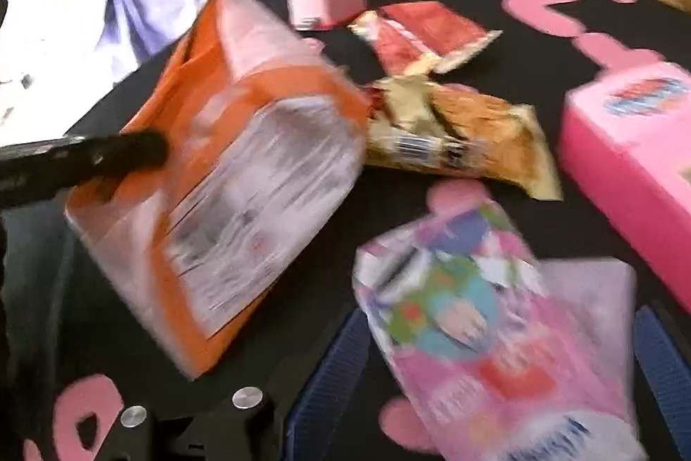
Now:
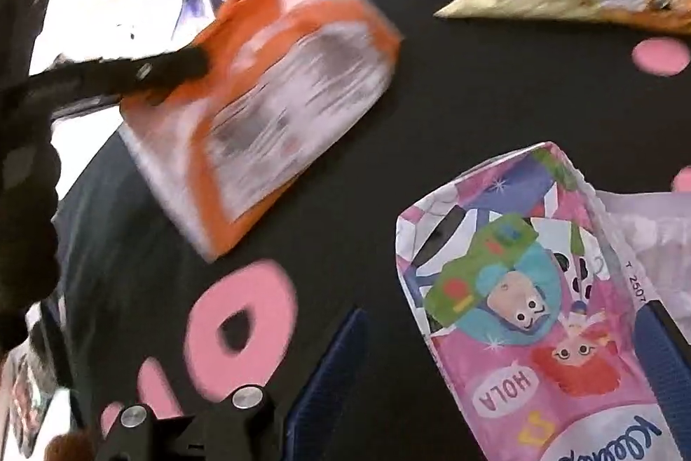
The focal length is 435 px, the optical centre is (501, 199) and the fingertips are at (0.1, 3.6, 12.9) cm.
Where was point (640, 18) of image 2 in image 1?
[434, 171]
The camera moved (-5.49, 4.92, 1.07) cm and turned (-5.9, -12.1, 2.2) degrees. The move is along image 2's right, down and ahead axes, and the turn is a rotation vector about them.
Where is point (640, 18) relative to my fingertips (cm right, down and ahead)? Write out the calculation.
Match in image 1: (434, 171)
Lens distortion: too large to triangulate
Depth by eye ≈ 18.8 cm
Right of the camera ≈ 6.7 cm
Down from the camera ≈ -8.6 cm
From the fingertips = (right, down, depth) − fingertips = (6.7, -8.6, 18.8) − (0.1, 3.6, 12.9) = (6.6, -12.2, 5.9) cm
Would the fingertips close on that exact spot? no
